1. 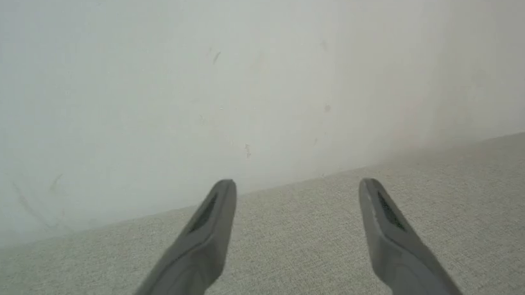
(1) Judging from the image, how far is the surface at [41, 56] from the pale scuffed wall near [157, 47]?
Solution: Looks like 10.6 cm.
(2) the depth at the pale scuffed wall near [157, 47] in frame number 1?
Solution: Roughly 35.8 cm.
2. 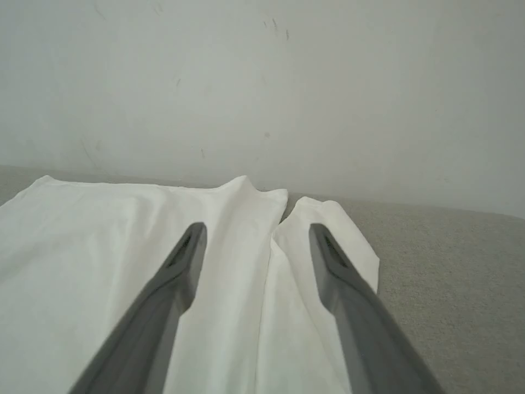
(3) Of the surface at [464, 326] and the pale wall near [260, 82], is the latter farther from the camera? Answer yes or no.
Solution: Yes.
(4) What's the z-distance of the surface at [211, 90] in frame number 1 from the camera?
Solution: About 39.4 cm.
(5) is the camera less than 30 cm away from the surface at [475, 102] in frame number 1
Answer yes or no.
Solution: No.
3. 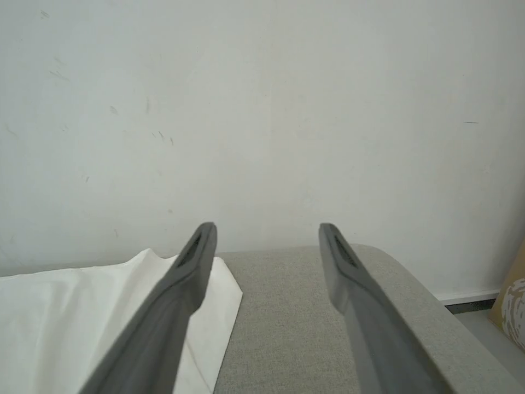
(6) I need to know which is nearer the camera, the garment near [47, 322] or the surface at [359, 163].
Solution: The garment near [47, 322] is closer to the camera.
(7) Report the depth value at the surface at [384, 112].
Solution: Depth: 55.4 cm.
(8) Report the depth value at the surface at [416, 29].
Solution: The depth is 49.4 cm.
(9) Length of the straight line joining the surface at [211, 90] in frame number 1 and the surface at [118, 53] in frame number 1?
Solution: The distance is about 10.3 cm.
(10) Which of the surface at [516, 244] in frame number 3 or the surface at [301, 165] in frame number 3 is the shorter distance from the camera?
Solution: The surface at [301, 165] in frame number 3 is in front.
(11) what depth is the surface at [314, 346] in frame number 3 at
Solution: 30.7 cm or so.
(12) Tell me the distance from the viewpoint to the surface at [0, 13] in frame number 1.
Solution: 30.9 cm from the camera.
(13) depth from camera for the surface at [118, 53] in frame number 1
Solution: Roughly 35.1 cm from the viewpoint.
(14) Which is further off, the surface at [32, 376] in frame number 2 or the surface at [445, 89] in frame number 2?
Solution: The surface at [445, 89] in frame number 2 sits farther back.
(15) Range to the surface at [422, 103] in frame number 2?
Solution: 40.5 cm, roughly.
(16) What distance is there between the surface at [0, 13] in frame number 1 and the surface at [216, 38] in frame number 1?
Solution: My estimate is 19.5 cm.
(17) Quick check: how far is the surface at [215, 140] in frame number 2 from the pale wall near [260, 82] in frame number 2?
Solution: Roughly 13.6 cm.
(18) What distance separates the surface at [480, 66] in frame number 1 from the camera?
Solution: It's 51.2 cm away.
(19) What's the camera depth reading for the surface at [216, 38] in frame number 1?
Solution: Roughly 37.1 cm from the viewpoint.
